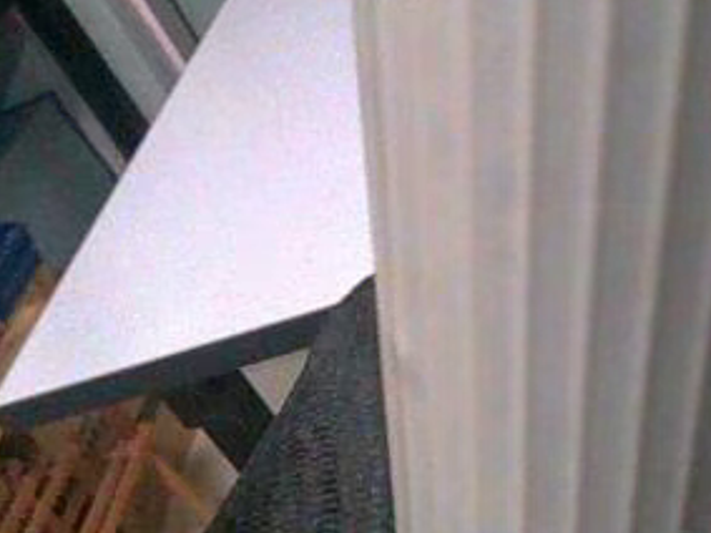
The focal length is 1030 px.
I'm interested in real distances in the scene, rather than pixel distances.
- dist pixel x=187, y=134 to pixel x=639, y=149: 62 cm.
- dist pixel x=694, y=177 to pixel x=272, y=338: 38 cm.
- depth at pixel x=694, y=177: 5 cm.
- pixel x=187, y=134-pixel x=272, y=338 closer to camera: Pixel x=272, y=338.
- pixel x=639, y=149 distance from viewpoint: 5 cm.
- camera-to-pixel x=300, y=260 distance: 46 cm.
